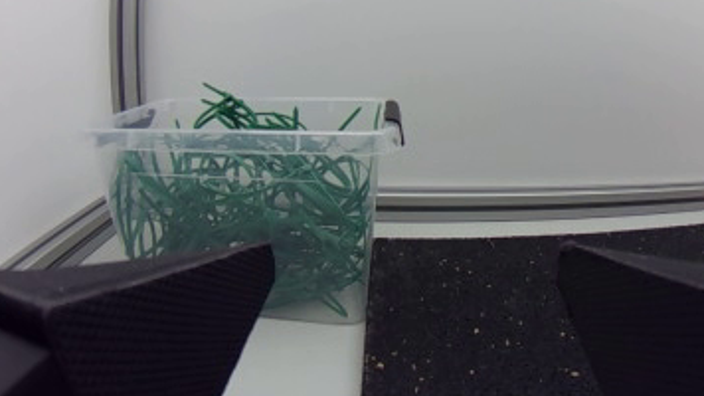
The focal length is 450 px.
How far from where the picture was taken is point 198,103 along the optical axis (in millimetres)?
504

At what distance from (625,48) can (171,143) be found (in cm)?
61.1

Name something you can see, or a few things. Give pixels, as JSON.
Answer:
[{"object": "transparent bin", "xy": [246, 210]}]

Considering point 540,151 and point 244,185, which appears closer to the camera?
point 244,185

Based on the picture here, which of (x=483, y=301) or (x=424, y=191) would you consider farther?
(x=424, y=191)

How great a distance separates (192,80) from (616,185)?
662 millimetres

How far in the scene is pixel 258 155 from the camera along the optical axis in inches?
12.86

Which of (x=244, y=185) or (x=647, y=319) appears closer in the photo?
(x=647, y=319)

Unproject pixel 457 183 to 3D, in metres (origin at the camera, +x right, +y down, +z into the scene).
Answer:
(0.152, -0.020, 0.636)

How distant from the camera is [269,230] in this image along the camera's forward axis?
1.173 ft

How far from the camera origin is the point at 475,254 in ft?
1.584

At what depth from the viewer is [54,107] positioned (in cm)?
46.2

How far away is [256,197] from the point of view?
0.346m

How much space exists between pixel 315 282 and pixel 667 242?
0.426 metres

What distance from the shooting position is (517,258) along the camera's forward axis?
468 millimetres

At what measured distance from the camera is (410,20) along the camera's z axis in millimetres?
564

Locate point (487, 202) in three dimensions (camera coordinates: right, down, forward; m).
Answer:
(0.186, 0.009, 0.601)

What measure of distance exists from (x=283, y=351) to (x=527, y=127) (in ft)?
1.489
